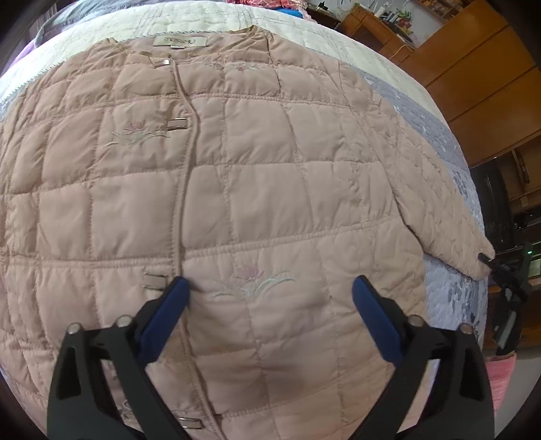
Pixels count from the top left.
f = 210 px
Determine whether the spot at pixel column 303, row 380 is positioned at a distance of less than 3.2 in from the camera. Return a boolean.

false

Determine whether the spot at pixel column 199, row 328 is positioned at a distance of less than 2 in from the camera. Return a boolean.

false

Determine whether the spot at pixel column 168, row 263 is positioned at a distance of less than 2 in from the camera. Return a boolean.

false

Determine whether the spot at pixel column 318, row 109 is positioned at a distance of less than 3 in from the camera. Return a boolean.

false

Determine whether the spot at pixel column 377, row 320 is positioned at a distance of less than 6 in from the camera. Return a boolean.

true

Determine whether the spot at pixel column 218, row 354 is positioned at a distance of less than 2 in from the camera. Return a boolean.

false

